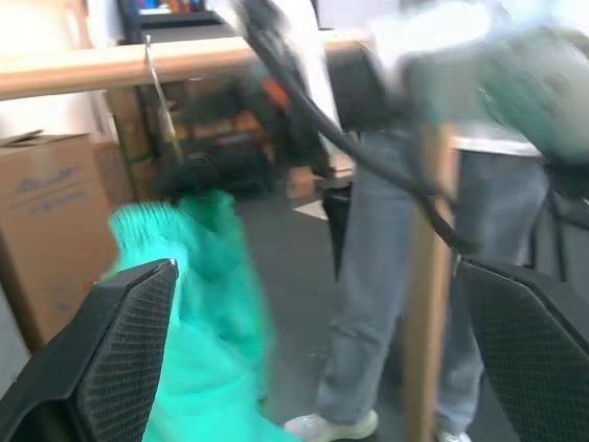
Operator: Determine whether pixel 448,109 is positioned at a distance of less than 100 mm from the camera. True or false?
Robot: False
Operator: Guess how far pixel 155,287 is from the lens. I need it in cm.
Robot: I'd say 9.0 cm.
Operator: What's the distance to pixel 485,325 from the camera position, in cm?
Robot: Close to 9.4 cm.
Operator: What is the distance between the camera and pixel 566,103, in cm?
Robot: The camera is 21.7 cm from pixel 566,103.
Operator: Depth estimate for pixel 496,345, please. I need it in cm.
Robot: Approximately 8.9 cm.
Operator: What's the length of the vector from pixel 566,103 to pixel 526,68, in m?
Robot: roughly 0.027 m
